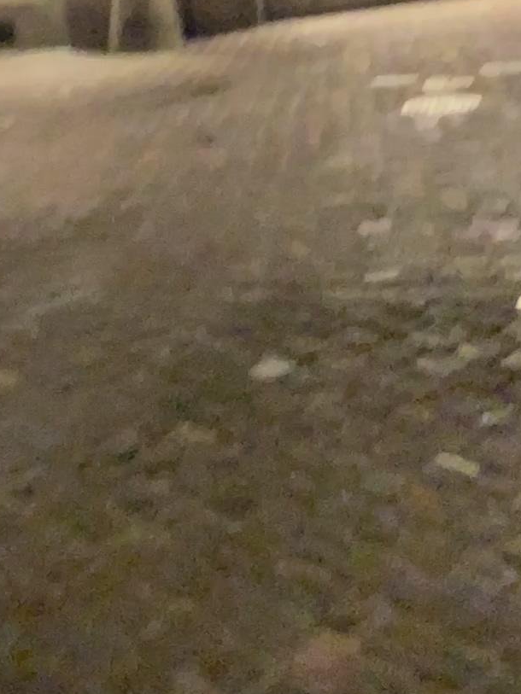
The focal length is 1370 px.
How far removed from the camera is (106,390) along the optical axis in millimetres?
2925

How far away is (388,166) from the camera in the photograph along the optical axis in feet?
13.8

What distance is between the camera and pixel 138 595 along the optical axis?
2.23 metres

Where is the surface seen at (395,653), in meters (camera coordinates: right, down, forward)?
(0.19, 0.43, 2.03)

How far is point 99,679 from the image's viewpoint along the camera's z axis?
2054 mm

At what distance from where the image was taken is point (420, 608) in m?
2.12

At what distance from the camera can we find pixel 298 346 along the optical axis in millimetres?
3056

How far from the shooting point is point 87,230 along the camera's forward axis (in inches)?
159

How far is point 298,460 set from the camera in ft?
8.41

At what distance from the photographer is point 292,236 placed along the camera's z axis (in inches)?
148
